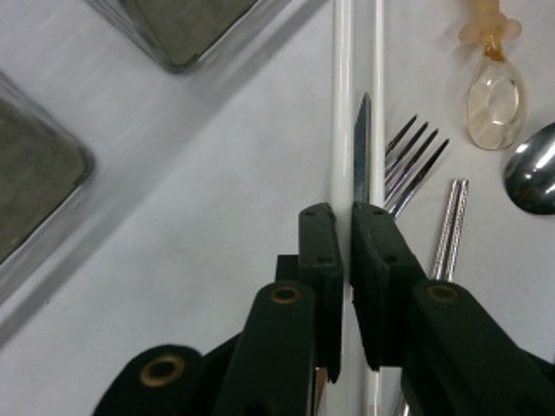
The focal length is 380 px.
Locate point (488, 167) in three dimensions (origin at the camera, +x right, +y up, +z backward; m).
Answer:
(0.099, 0.019, -0.169)

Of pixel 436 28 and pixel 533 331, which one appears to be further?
pixel 436 28

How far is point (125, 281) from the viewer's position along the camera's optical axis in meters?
0.169

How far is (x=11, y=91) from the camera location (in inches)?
7.09

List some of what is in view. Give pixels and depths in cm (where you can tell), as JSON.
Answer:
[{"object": "white chopstick", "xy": [342, 111]}, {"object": "fork", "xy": [406, 163], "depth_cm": 17.0}]

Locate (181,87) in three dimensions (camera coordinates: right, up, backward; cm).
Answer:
(-4.4, 5.6, -18.0)

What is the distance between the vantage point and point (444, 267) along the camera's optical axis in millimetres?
163

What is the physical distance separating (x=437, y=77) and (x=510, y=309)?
11.4 centimetres

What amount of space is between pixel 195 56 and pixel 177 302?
0.111 m

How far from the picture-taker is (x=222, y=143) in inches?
6.91

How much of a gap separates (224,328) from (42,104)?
0.431 ft

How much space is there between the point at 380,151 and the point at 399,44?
5.7 cm

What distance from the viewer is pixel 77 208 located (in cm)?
17.4

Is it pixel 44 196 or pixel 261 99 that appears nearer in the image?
pixel 44 196

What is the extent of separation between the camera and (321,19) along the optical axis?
0.182 metres

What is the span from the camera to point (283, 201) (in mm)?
171

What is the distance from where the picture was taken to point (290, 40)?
181 millimetres
